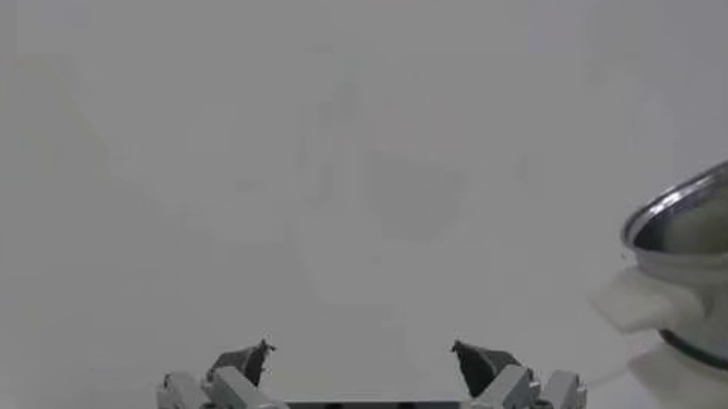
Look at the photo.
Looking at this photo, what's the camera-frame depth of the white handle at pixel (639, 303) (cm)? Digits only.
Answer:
32.0
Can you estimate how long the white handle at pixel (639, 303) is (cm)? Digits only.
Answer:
6.4
